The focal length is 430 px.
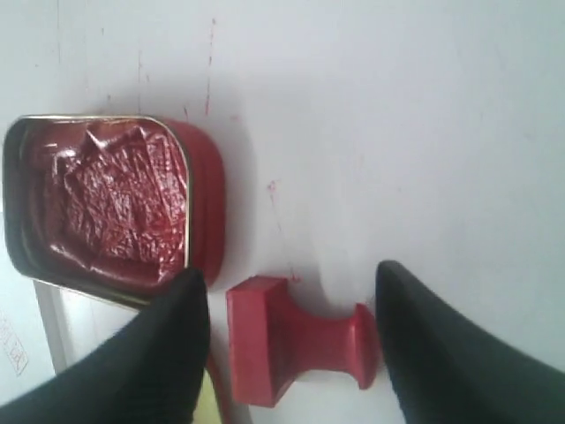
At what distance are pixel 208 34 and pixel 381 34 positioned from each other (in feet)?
0.26

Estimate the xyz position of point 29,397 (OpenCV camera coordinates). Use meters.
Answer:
(-0.040, 0.032, 0.070)

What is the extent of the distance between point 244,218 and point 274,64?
0.07 m

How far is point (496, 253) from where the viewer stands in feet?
0.46

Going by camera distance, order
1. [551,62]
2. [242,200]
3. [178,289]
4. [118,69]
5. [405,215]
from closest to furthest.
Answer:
[178,289] → [551,62] → [405,215] → [242,200] → [118,69]

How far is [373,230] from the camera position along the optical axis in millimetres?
158

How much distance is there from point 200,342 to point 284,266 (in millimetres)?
69

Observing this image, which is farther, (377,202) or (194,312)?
(377,202)

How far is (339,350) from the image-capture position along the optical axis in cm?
15.7

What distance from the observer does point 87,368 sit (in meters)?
0.08

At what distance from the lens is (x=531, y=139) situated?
0.13 metres

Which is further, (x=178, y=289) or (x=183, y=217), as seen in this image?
(x=183, y=217)

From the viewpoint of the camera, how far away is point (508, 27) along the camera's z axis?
5.28 inches

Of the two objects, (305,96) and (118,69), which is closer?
(305,96)

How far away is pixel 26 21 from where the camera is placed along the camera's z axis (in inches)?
10.12

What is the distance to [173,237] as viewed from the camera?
7.60 inches

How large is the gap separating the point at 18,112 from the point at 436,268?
0.25m

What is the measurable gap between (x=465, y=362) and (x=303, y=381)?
0.12 meters

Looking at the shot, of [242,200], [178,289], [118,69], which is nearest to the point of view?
[178,289]

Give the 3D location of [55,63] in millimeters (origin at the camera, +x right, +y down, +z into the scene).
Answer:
(-126, -73, 245)

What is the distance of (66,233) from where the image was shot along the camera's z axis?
0.23 meters

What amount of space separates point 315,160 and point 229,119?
0.148 ft

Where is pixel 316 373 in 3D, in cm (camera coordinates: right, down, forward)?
(1.4, 7.0, 17.1)
